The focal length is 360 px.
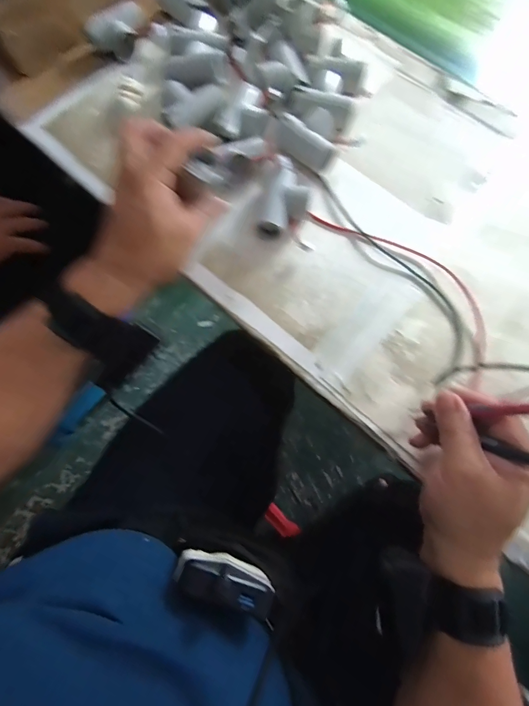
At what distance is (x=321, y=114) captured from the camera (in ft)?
1.411

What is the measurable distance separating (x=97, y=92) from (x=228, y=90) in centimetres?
19.0

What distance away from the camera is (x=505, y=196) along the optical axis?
44.8cm

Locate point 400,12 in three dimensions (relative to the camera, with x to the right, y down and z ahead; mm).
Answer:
(220, -550, 587)

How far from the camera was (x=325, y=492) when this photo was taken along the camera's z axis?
1.018 meters

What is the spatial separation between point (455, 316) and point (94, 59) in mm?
572

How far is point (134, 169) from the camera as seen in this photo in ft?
0.944

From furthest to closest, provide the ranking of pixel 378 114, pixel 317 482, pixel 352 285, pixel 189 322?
pixel 189 322, pixel 317 482, pixel 378 114, pixel 352 285

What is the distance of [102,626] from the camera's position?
24.0 centimetres

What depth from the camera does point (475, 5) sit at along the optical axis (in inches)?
22.07

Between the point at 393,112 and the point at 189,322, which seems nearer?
the point at 393,112

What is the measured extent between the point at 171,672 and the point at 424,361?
13.04 inches

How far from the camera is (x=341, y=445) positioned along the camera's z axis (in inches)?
40.66

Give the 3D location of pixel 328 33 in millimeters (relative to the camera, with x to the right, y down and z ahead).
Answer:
(84, -415, 471)

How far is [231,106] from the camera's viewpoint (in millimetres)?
427

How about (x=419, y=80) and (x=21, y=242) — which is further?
(x=21, y=242)

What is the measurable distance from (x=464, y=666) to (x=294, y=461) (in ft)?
2.642

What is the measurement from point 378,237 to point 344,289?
0.257ft

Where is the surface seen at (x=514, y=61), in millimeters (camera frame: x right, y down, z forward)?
(390, -455, 566)

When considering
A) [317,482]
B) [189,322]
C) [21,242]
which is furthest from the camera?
[189,322]

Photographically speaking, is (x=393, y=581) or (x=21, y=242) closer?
(x=393, y=581)

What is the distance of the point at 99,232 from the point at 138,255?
0.044 m

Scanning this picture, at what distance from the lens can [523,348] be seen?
14.63 inches
